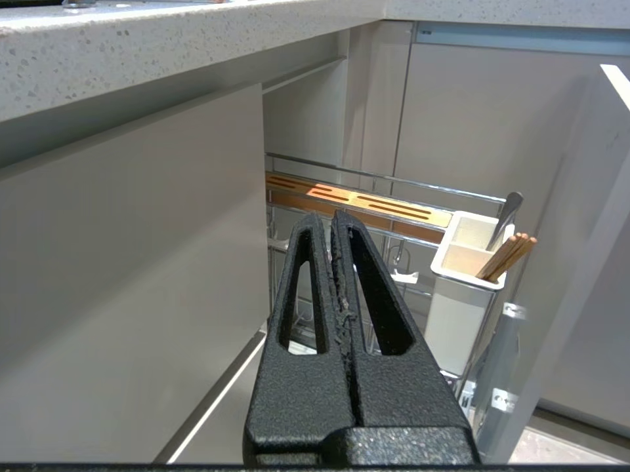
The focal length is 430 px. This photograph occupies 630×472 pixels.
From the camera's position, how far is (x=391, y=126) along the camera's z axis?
77.7cm

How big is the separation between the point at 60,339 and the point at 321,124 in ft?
1.830

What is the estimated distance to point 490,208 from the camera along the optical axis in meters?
0.779

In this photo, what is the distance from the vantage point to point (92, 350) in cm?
32.6

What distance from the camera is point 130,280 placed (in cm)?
34.7

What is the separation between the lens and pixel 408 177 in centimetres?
81.2

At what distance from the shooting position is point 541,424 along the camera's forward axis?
95.3cm

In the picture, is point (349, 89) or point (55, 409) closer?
point (55, 409)

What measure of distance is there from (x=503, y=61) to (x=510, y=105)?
0.226 ft

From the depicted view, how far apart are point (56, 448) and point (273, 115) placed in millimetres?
610

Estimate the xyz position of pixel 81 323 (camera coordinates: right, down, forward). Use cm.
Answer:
(-17.9, 6.7, 31.1)

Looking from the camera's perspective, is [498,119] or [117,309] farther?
[498,119]

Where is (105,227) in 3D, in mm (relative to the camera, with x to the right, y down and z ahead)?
(-159, -6, 311)

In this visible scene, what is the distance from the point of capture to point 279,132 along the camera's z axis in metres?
0.788

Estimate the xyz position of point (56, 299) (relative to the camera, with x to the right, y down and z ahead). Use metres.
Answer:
(-0.182, 0.045, 0.286)

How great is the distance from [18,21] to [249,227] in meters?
0.323

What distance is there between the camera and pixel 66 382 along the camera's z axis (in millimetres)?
309

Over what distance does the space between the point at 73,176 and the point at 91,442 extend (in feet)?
0.762

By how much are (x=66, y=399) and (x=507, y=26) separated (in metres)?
0.713

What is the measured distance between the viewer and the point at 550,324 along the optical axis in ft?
1.512

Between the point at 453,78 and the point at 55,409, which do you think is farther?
the point at 453,78

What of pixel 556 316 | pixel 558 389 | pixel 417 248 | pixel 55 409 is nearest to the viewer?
pixel 55 409

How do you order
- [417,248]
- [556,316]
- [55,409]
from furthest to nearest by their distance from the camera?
[417,248] > [556,316] > [55,409]
